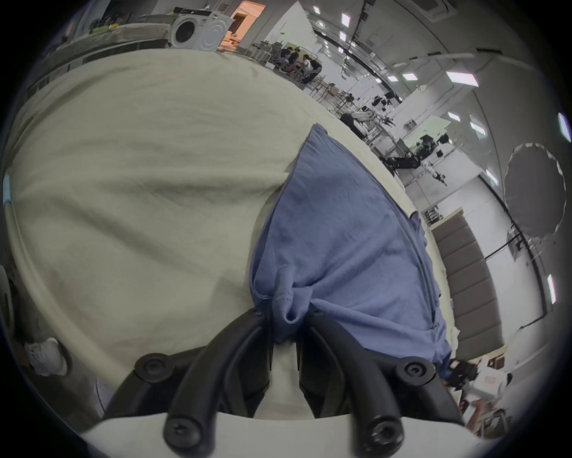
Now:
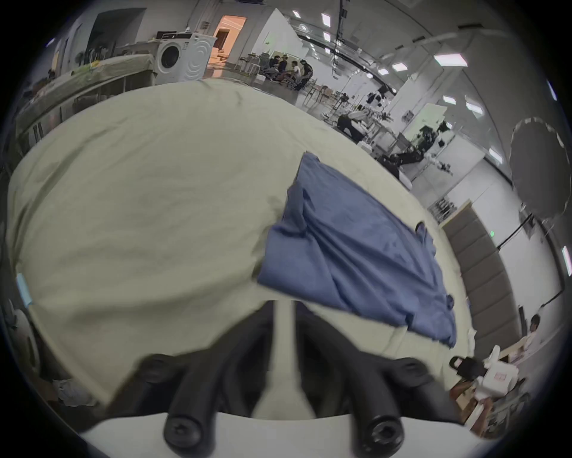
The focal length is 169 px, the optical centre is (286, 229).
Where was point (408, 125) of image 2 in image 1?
[409, 133]
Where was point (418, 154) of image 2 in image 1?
[415, 160]
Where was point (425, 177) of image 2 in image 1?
[419, 184]
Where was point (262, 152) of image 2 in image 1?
[278, 110]
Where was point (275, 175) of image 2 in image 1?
[290, 128]
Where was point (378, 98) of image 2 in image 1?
[383, 102]
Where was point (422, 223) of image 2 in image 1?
[416, 213]
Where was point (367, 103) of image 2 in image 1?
[372, 106]
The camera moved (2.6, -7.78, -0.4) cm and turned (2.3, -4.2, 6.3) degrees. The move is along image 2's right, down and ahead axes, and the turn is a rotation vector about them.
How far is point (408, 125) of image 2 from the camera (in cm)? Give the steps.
Same point in image 1: (409, 133)
Lens distortion: too large to triangulate
Estimated depth ~ 397.0 cm
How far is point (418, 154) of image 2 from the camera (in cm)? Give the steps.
Same point in image 1: (415, 160)
Lens distortion: too large to triangulate
Estimated depth ~ 194.1 cm
